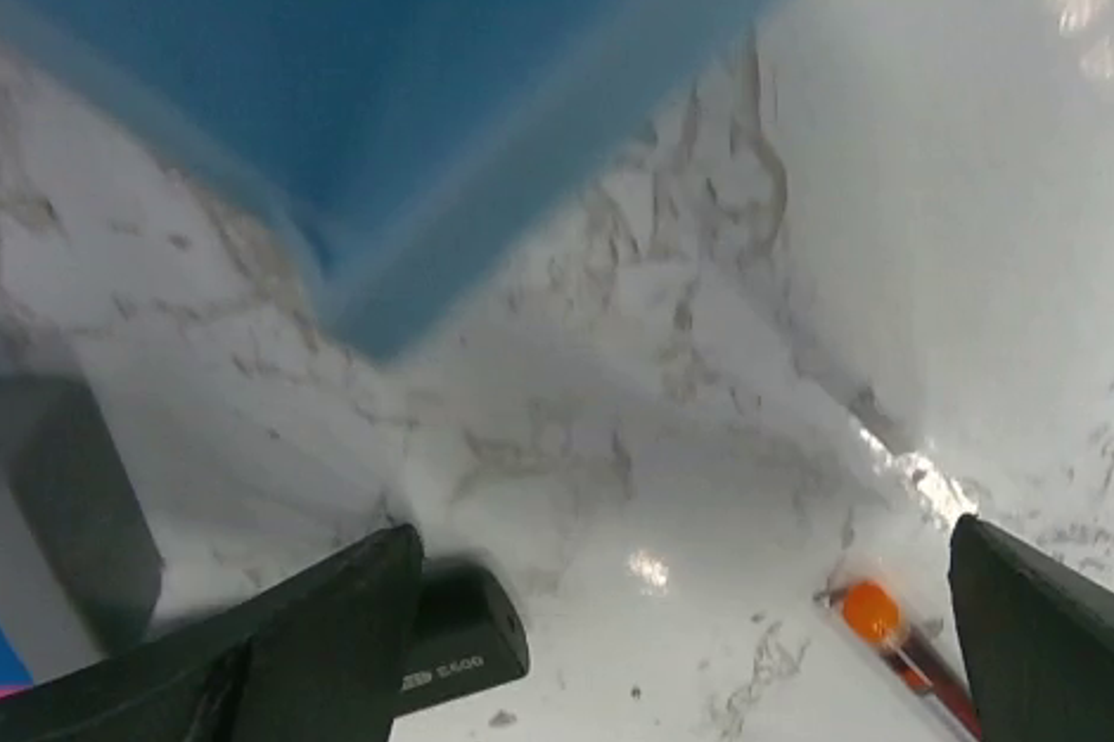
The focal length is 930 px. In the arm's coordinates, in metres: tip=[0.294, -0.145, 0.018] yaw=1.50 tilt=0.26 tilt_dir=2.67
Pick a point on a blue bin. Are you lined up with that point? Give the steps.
Blue bin: pixel (397, 50)
Going straight down, the gripper lands at: (676, 509)
Error right in the picture ≈ -0.031 m
Error up in the picture ≈ 0.077 m
Picture right, in the arm's axes = (cos(yaw), sin(yaw)) = (cos(1.50), sin(1.50)) = (0.071, 0.997)
Picture up, in the arm's axes = (-sin(yaw), cos(yaw)) = (-0.997, 0.071)
Move = error right × picture right + error up × picture up = -0.031 × (0.071, 0.997) + 0.077 × (-0.997, 0.071) = (-0.079, -0.025) m
Goal = tip + move = (0.294, -0.145) + (-0.079, -0.025) = (0.215, -0.170) m
Distance to move = √((-0.079)² + (-0.025)²) = 0.083 m
Lined up (within 0.02 m)? 0.083 ≥ 0.02, so no
